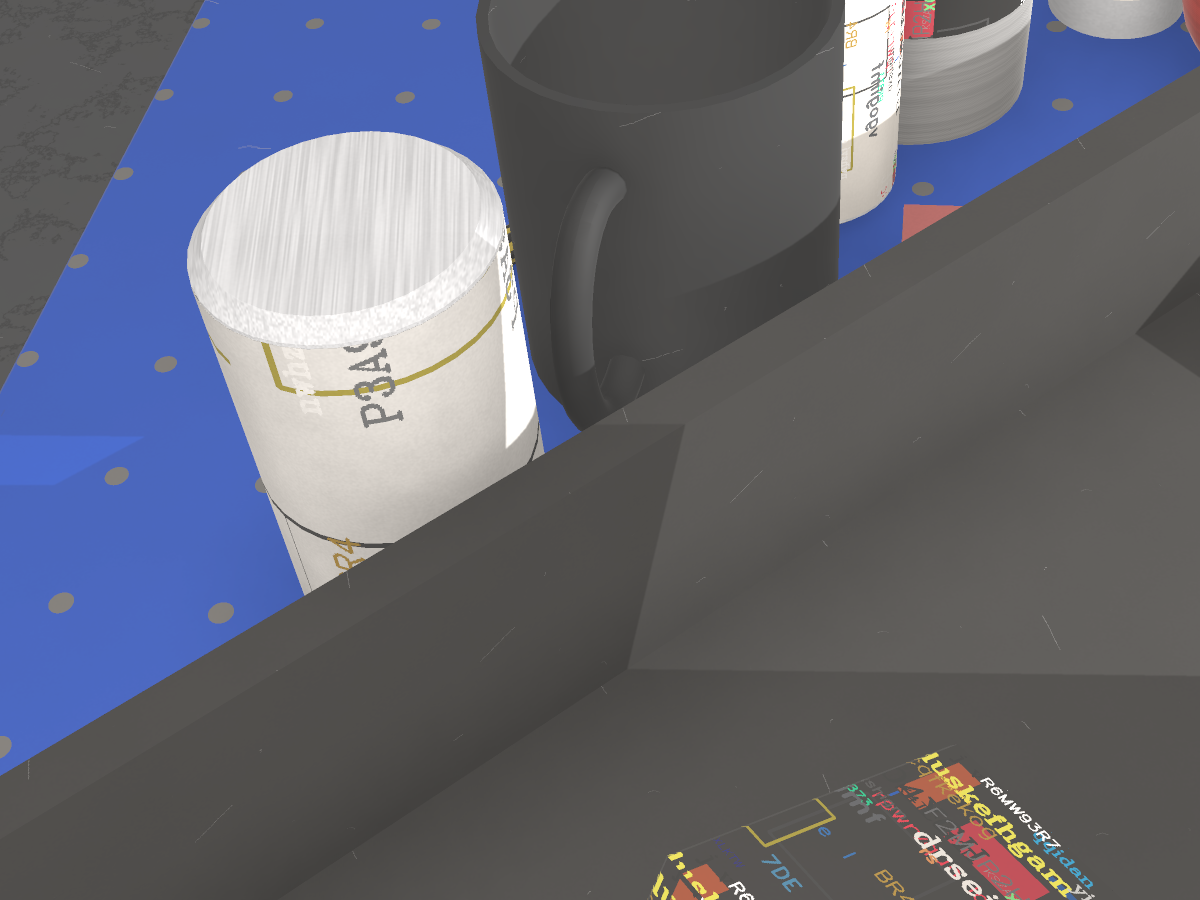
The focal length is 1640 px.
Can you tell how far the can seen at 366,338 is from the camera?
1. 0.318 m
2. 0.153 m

1

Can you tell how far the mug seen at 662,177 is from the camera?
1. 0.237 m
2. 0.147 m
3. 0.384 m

3

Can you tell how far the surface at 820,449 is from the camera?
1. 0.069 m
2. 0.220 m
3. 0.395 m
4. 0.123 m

3

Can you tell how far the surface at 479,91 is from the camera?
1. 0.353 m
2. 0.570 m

2

